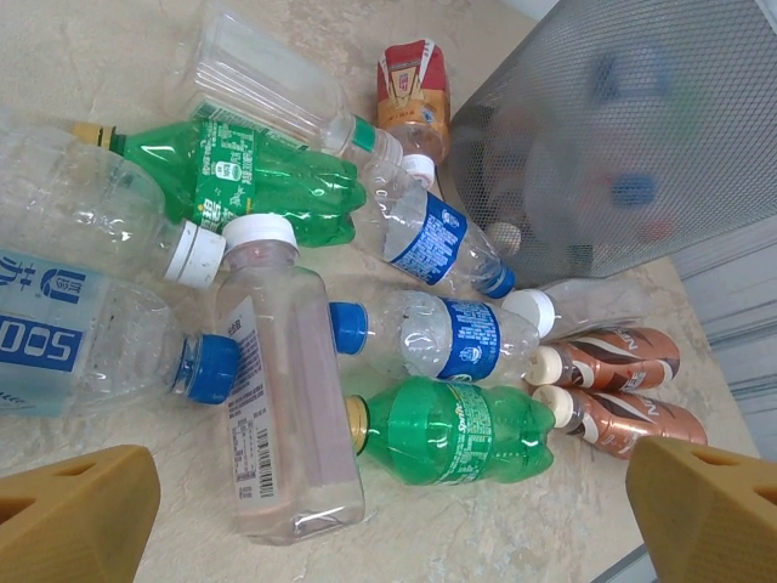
Which would be the incorrect pick if the instruction was 'take the one on the right in this view', the blue label at (427, 258) or the white cap at (196, 261)? -> the white cap
If the camera were centred on the blue label at (427, 258) and should pan to centre the white cap at (196, 261), which pan direction would be an error, right or left? -> right
A laser rangefinder at the camera fires one pulse that strikes both the blue label at (427, 258) and the white cap at (196, 261). Does the reflection off the blue label at (427, 258) come back later? -> yes
